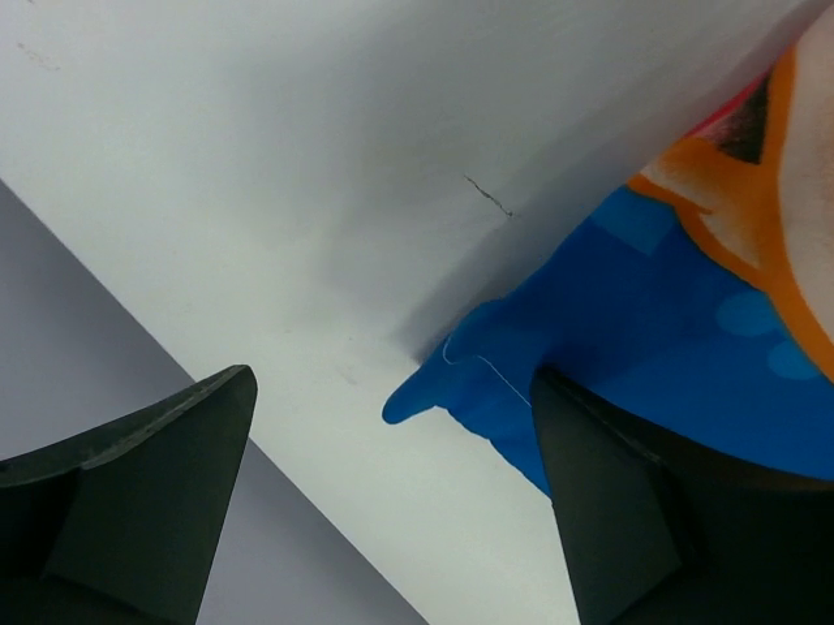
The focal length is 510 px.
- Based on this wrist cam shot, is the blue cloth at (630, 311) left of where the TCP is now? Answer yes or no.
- no
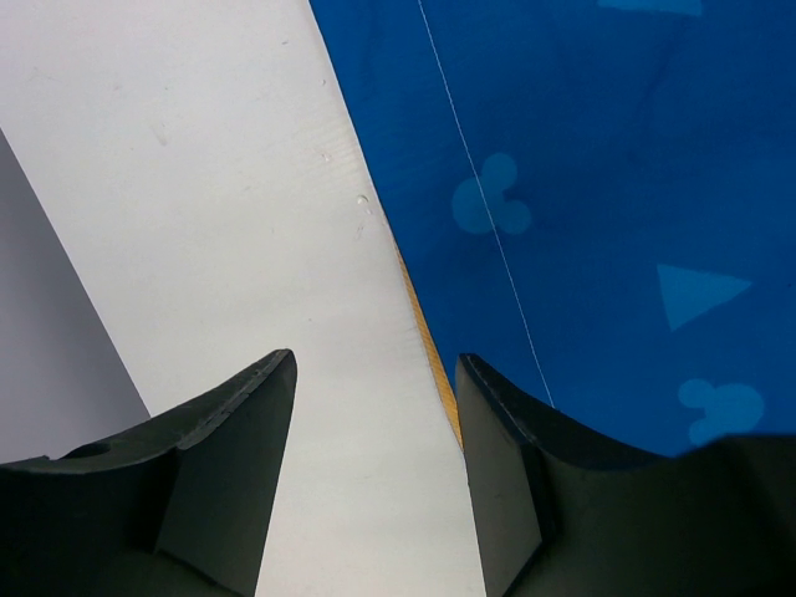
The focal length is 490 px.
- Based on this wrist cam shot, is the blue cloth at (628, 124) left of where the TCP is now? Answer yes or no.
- no
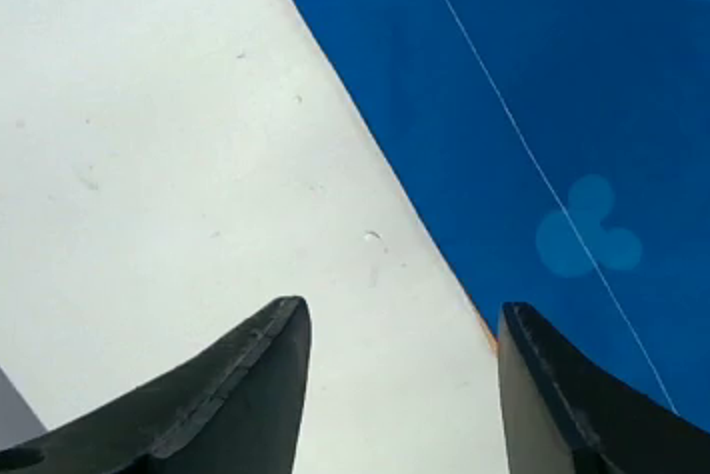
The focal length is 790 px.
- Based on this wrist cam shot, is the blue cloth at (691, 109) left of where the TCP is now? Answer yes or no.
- no
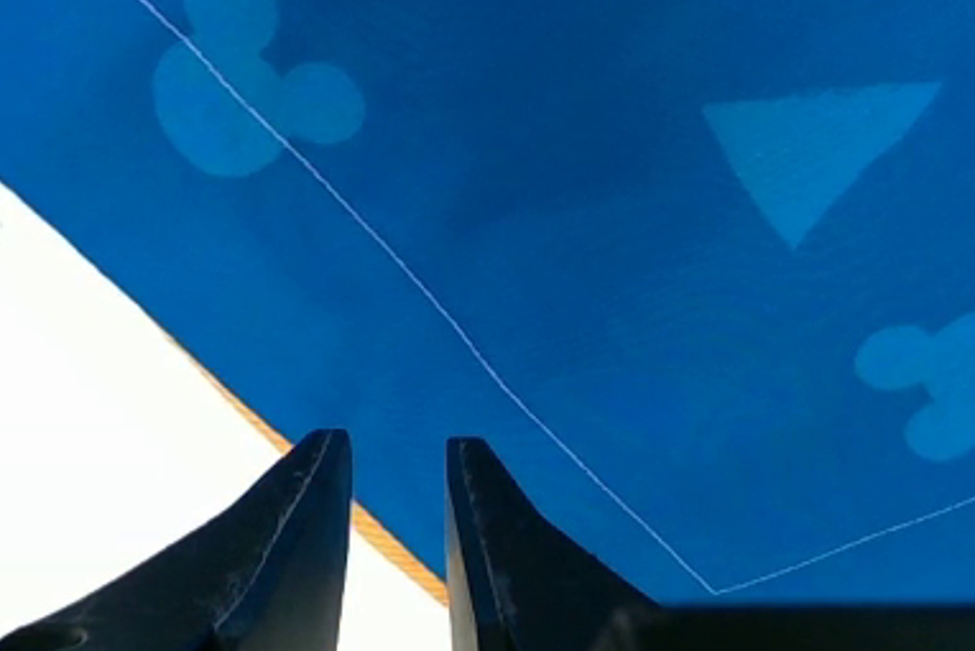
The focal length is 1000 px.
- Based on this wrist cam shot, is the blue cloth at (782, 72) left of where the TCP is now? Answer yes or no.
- no
